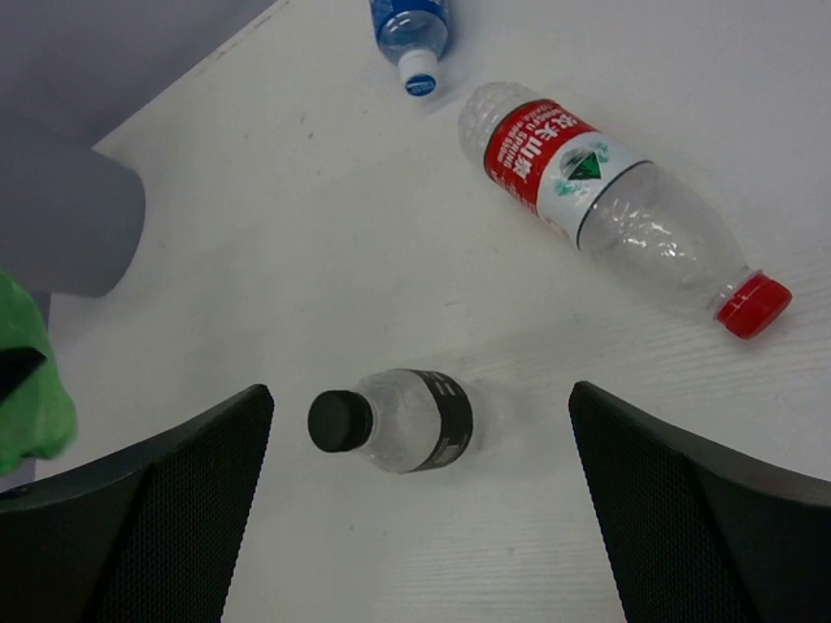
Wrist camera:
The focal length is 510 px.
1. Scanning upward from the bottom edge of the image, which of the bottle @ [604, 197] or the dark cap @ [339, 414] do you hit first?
The dark cap
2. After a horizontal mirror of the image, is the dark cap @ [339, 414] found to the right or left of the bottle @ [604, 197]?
Right
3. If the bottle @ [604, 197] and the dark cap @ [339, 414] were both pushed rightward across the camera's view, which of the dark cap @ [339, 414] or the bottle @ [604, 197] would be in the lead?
The bottle
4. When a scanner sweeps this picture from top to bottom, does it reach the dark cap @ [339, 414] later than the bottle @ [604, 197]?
Yes
